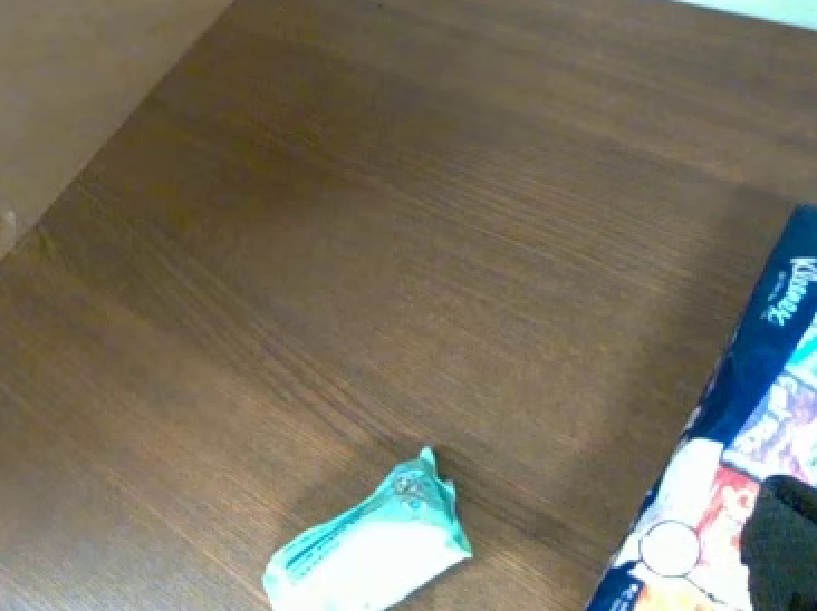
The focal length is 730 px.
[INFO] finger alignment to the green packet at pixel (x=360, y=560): Left 0.017 metres / down 0.228 metres
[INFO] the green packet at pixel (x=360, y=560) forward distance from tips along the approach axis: 0.196 metres
